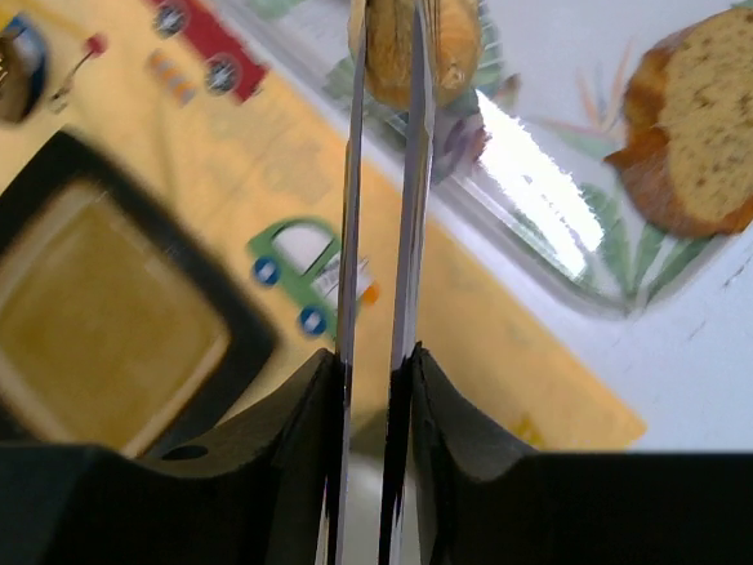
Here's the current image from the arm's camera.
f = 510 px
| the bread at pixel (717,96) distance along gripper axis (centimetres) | 14.6 |
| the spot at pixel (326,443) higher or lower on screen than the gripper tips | lower |
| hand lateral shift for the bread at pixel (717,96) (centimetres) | 15.9 to the right |
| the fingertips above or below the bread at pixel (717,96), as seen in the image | below |
